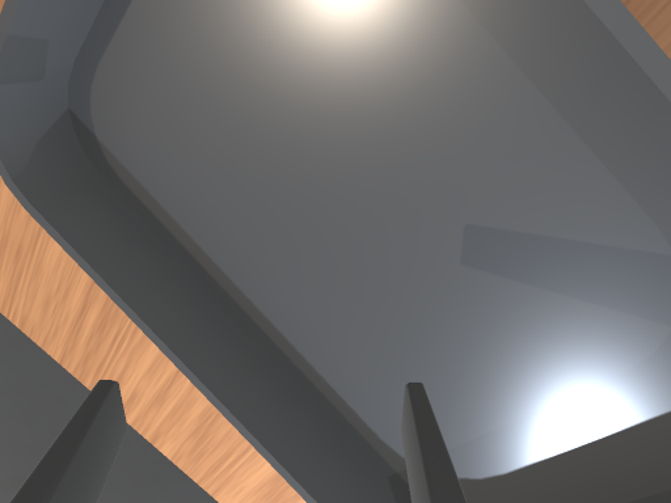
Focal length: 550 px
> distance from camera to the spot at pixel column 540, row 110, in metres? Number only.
0.180
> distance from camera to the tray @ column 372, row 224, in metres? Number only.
0.222
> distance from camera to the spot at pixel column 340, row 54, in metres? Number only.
0.198
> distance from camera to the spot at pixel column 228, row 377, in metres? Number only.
0.252
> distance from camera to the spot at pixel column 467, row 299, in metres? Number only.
0.220
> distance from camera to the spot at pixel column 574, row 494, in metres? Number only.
0.240
